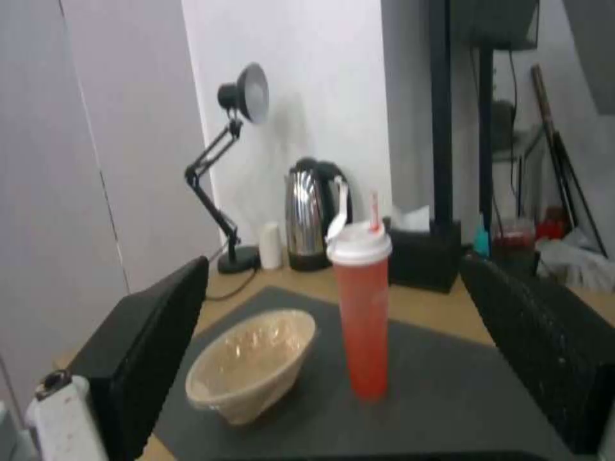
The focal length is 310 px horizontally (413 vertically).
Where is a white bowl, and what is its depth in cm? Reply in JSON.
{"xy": [250, 365], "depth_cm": 53.1}
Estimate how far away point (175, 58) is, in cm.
125.0
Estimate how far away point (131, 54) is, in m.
1.164
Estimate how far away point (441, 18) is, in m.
0.773
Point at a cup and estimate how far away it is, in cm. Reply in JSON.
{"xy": [359, 250], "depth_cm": 40.1}
